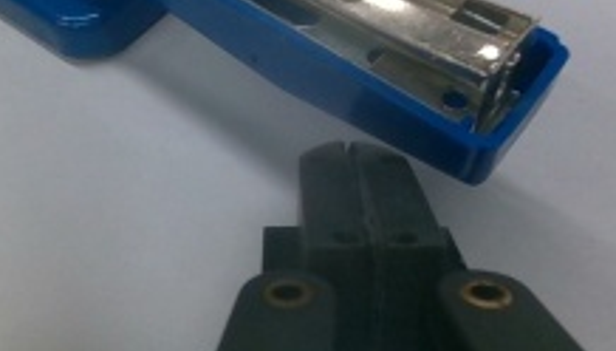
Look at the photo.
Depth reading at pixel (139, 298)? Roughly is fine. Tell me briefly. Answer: I'd say 0.11 metres.
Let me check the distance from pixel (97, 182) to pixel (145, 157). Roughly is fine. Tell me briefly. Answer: 0.01 metres
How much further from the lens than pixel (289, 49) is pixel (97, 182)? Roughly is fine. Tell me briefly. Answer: Something like 0.02 metres.
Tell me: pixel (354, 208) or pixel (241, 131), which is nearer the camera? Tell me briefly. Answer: It looks like pixel (354, 208) is nearer.
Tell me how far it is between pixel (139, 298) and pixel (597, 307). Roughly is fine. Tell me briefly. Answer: I'd say 0.08 metres.
